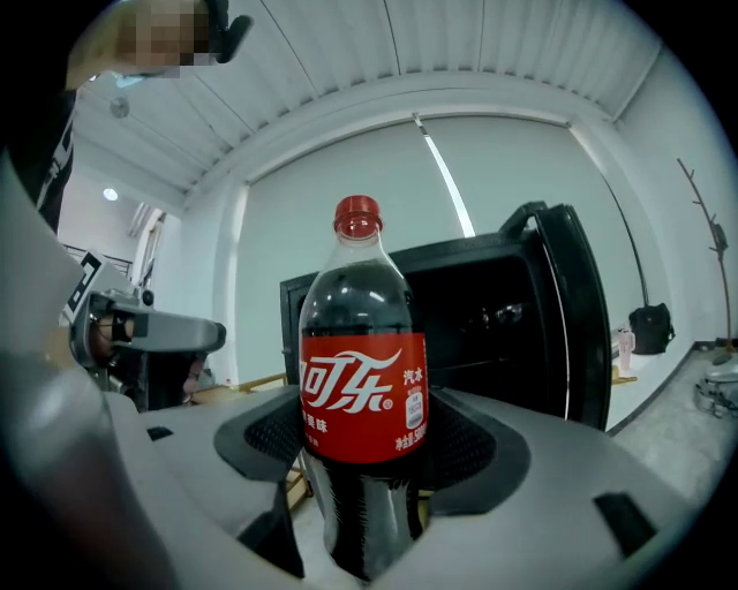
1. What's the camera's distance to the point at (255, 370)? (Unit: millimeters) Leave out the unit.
1079
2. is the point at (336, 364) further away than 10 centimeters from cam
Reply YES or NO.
NO
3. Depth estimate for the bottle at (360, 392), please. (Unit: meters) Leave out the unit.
0.062
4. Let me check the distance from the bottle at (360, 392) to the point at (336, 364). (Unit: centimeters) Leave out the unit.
1.4
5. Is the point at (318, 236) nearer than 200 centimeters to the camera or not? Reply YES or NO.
YES
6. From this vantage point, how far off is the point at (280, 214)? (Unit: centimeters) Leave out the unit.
123.4
